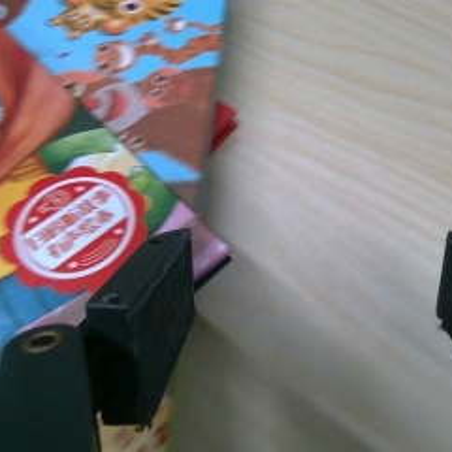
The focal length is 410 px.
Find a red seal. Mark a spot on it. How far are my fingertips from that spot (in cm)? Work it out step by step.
Where the fingertips would meet: pixel (308, 249), depth ≈ 11.2 cm
Red seal: pixel (76, 225), depth ≈ 11.5 cm
Ahead = object depth − fingertip depth = 11.5 − 11.2 = 0.3 cm
Right of the fingertips ≈ -6.5 cm
Down from the fingertips ≈ -0.7 cm
Distance = √(ahead² + right² + down²) = √(0.3² + (-6.5)² + (-0.7)²) = 6.5 cm
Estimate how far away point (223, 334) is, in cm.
13.5
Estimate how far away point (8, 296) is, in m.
0.10
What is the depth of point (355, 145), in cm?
17.2
